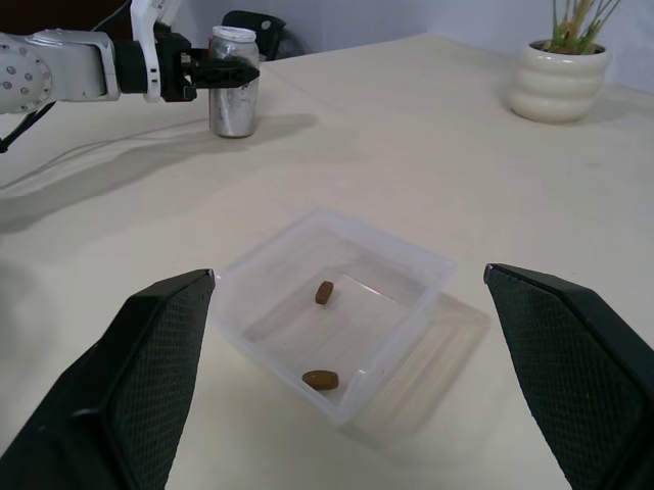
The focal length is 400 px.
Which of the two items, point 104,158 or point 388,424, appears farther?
point 104,158

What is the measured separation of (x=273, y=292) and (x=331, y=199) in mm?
127

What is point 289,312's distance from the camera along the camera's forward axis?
0.276 meters

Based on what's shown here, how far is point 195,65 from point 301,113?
0.599ft

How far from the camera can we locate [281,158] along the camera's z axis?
451mm

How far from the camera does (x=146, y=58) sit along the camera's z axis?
0.375 meters

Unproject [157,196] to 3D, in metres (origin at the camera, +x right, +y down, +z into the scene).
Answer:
(-0.157, -0.044, 0.392)

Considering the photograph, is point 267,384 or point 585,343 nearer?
point 585,343

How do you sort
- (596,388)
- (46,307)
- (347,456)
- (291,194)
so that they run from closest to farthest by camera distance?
(596,388) → (347,456) → (46,307) → (291,194)

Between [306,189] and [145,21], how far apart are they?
21.2cm

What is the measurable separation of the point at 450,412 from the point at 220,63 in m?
0.388

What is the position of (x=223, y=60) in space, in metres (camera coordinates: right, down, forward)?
(-0.102, -0.192, 0.426)

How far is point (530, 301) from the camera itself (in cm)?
8.4

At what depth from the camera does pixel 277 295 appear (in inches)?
11.32

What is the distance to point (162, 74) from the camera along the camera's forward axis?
390mm

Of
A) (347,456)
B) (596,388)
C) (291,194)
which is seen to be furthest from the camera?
(291,194)

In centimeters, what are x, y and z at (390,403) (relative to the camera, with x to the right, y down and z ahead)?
(4.0, 9.0, 22.2)

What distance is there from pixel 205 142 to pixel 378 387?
368 mm

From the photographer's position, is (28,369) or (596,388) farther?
(28,369)

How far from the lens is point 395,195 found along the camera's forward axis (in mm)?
388

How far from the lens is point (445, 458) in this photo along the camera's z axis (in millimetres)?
198

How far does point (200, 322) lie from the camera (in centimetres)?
9.4

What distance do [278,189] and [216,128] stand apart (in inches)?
5.81
